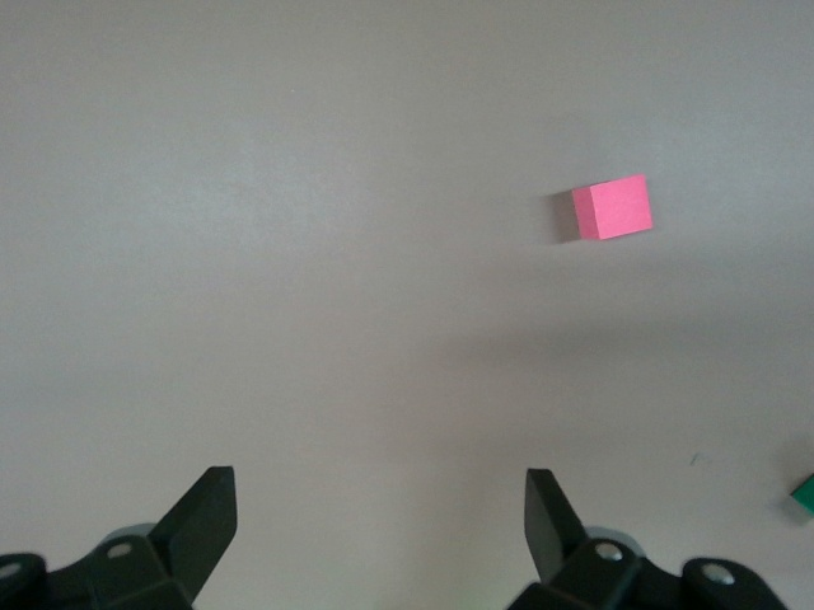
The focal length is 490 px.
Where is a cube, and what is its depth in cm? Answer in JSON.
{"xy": [612, 209], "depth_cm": 52.6}
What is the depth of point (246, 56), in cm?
55.3
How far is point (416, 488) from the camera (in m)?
0.647
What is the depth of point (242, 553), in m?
0.663
